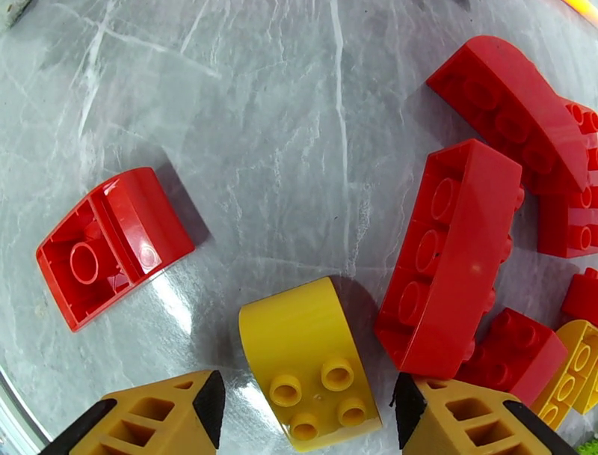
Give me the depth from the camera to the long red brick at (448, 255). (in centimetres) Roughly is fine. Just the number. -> 7
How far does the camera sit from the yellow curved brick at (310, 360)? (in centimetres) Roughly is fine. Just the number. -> 8
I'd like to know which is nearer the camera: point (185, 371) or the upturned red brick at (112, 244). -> upturned red brick at (112, 244)
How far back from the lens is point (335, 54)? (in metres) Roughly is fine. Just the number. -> 0.10
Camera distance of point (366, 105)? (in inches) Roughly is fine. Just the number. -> 4
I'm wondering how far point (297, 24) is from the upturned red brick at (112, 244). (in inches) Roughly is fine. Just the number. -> 4
